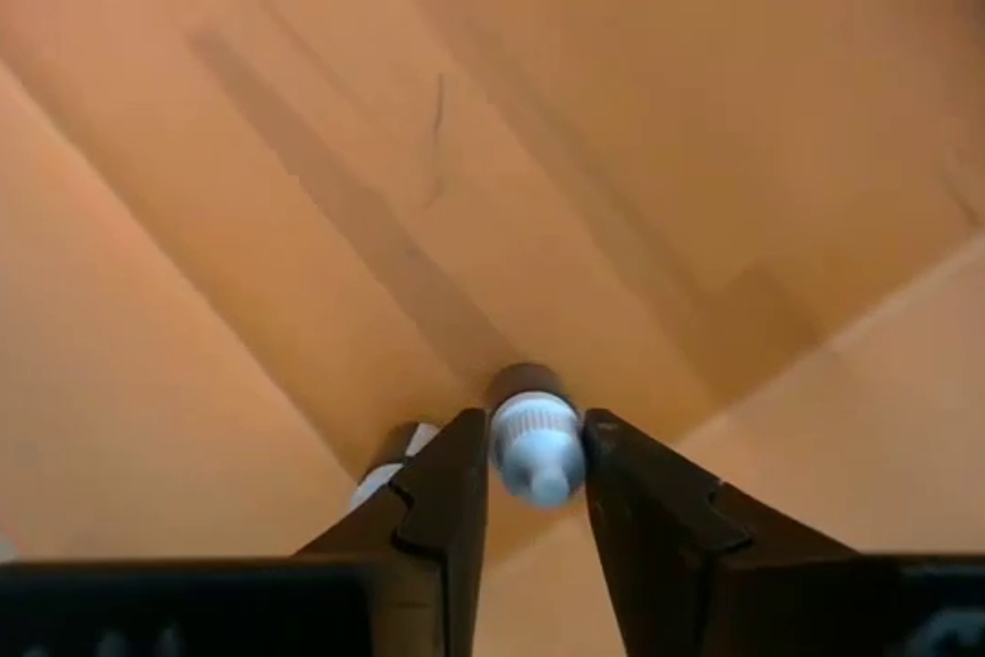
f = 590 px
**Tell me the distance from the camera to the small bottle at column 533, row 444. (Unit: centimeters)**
Somewhere near 9.7 cm.

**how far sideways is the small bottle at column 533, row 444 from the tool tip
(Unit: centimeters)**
For the small bottle at column 533, row 444: 0.2 cm to the left.

